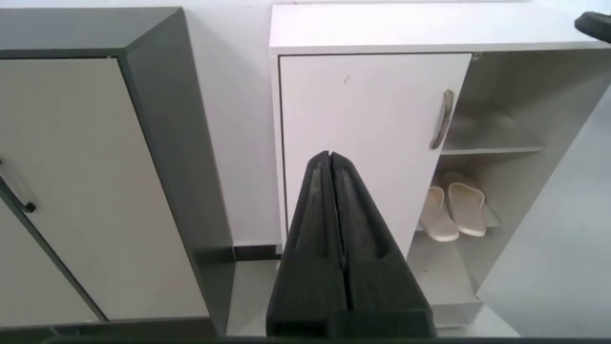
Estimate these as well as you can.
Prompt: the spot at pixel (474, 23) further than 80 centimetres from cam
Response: Nope

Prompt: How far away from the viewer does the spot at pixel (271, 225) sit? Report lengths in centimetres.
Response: In camera coordinates, the spot at pixel (271, 225) has a depth of 99.6 centimetres.

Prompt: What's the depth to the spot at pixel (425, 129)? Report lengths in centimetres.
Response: From the viewpoint of this photo, the spot at pixel (425, 129) is 47.4 centimetres away.

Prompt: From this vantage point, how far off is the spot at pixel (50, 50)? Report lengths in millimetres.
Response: Relative to the camera, the spot at pixel (50, 50) sits at a depth of 380 millimetres.

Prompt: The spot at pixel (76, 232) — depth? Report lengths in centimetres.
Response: The spot at pixel (76, 232) is at a depth of 56.7 centimetres.

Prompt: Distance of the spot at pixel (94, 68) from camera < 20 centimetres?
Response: Nope

